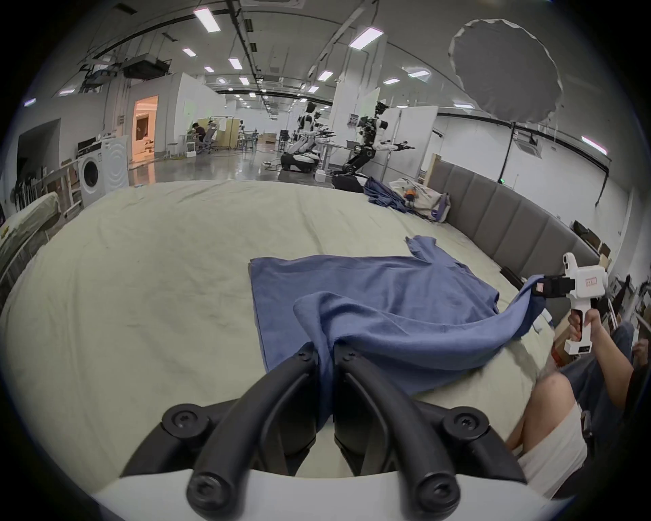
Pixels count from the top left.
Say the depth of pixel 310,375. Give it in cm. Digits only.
8.2
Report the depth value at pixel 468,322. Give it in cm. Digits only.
31.3
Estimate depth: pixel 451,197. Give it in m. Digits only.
0.935
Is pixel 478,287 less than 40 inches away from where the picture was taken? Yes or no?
yes
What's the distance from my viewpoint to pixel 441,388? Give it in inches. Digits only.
7.9
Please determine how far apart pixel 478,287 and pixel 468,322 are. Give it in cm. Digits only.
19.4
